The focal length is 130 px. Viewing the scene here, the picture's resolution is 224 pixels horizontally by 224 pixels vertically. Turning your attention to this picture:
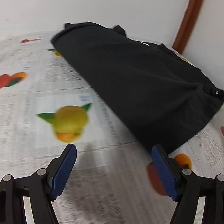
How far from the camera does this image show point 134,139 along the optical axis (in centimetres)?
16.8

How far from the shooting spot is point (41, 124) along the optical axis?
0.502ft

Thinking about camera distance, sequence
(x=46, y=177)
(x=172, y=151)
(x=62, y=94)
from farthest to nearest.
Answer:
1. (x=62, y=94)
2. (x=172, y=151)
3. (x=46, y=177)

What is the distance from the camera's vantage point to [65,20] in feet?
1.336

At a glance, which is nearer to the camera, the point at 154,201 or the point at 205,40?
the point at 154,201

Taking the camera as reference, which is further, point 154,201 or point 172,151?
point 172,151

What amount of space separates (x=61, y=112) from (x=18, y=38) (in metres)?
0.448

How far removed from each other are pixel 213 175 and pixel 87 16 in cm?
64.2

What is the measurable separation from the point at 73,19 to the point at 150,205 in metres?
0.612

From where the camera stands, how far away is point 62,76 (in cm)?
22.6

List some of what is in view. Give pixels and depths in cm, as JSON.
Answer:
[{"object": "tablecloth", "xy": [17, 101], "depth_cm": 16.8}]

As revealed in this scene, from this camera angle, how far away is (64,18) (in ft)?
1.307

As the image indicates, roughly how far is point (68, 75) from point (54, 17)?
380 mm

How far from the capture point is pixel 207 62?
1.662 feet

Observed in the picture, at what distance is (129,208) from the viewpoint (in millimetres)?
109

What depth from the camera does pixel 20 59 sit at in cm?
24.7

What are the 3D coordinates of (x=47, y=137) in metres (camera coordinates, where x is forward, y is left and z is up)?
(0.143, 0.080, -0.031)

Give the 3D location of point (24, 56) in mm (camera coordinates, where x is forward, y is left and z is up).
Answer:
(262, 235, 149)
